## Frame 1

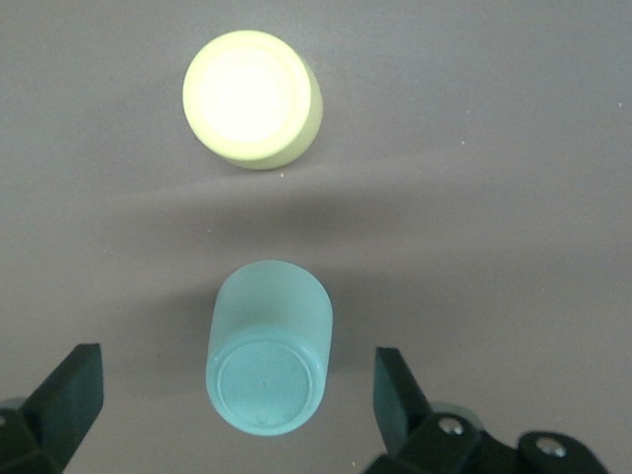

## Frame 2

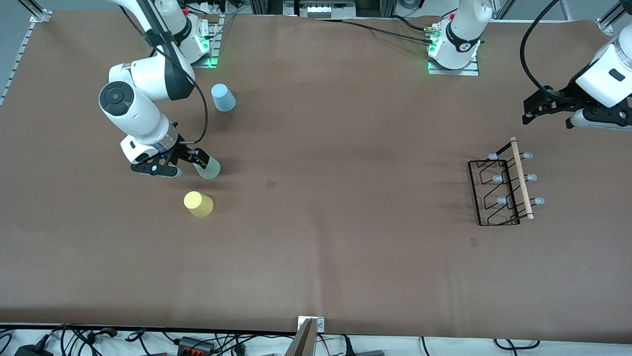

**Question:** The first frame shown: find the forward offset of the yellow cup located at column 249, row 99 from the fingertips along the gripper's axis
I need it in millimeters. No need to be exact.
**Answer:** 47 millimetres more.

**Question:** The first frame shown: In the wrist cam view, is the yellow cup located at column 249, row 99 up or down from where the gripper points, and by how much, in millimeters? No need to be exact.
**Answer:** Estimate: 94 millimetres up.

